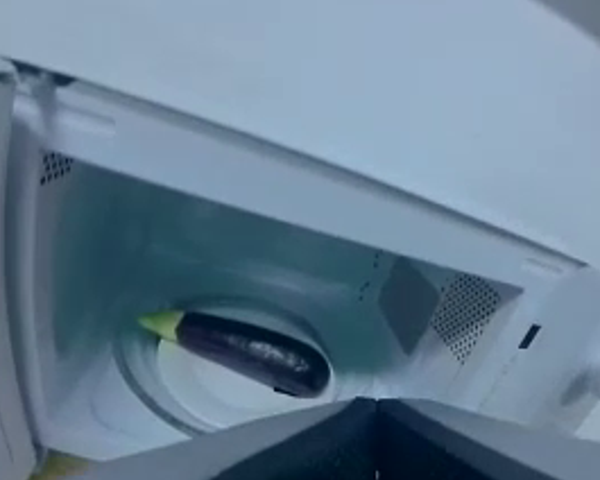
Q: Distance of point 528,376 from the lens?
A: 210 mm
Q: How far away does point 383,247 sit from the point where this was shot?
A: 167 mm
Q: Camera distance of point 460,367?
A: 235 mm
Q: is point 521,100 further away than 200 mm from cam
A: Yep
Q: Could you estimate how far point 238,238 is from the camera?
A: 444 mm
Q: how far between point 238,238 and point 528,376
A: 356 mm
Q: Distance of point 512,152 from the lens?
A: 450 mm
Q: What's the camera's distance to point 361,107?
A: 484 mm
